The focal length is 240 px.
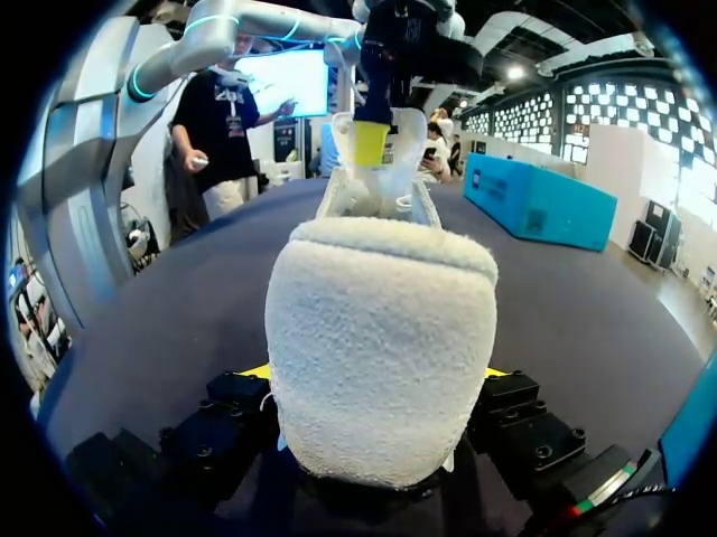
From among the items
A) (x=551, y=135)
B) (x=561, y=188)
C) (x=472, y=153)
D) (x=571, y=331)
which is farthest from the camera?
(x=551, y=135)

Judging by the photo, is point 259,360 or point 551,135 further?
point 551,135

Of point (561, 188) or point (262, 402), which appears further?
point (561, 188)

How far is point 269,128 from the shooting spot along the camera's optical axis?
145.63 inches

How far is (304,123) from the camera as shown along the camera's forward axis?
3411 mm

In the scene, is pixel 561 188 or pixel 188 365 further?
pixel 561 188

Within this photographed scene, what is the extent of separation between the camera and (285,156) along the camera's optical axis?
13.947ft

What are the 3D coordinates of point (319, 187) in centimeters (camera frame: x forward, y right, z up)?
(71.4, -17.6, 28.5)

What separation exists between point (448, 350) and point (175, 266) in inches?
15.11

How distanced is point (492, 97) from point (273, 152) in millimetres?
6529

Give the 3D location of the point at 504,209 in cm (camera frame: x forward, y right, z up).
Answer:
(41.5, 26.6, 13.3)

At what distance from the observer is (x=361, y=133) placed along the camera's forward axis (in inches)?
5.77

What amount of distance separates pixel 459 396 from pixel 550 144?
726.2 centimetres

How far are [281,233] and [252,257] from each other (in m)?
0.088

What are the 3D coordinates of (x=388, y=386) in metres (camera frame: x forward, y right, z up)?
(0.050, 0.003, -0.026)

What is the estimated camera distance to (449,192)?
2.279ft

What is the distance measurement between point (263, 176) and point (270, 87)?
2674 millimetres

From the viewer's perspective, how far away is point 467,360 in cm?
5.1

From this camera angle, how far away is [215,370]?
133 millimetres

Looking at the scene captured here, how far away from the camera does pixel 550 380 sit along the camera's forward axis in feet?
0.420

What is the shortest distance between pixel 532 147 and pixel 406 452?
24.182 feet

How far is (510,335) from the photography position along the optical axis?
175mm

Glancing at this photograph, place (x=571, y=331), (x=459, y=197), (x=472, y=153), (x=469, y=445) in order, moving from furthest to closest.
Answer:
1. (x=459, y=197)
2. (x=472, y=153)
3. (x=571, y=331)
4. (x=469, y=445)
